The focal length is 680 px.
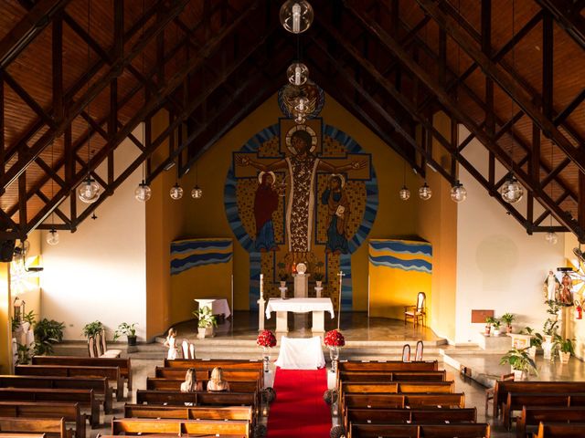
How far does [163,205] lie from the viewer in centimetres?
1825

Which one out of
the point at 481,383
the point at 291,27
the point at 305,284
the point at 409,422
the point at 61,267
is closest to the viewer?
the point at 291,27

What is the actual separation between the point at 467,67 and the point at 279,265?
980 cm

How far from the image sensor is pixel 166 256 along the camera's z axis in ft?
61.2

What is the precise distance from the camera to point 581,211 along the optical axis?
1168 cm

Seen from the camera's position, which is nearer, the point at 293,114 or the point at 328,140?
the point at 293,114

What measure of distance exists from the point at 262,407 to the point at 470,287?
7.05m

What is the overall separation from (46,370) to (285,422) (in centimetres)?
472

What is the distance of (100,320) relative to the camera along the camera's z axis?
1755 centimetres

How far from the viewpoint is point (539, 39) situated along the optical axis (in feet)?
34.4

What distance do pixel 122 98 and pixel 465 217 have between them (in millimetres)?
8798

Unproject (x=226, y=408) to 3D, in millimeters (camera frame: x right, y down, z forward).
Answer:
(-980, 2806, 10047)

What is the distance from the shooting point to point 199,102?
46.0 ft

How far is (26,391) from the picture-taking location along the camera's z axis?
11.1 meters

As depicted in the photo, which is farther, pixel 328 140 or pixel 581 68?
pixel 328 140

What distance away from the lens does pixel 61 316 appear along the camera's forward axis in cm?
1752

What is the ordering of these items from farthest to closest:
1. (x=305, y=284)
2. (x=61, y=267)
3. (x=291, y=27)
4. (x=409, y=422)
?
(x=305, y=284), (x=61, y=267), (x=409, y=422), (x=291, y=27)

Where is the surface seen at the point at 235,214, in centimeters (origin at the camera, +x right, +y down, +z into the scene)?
(-182, -13, 2169)

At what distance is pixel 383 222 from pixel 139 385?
10.1 m

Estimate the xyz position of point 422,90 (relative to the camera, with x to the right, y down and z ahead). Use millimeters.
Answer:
(3593, -3542, 18734)

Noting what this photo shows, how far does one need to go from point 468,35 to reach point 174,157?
7037 millimetres

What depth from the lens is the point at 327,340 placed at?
14891mm

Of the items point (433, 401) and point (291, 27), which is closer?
point (291, 27)
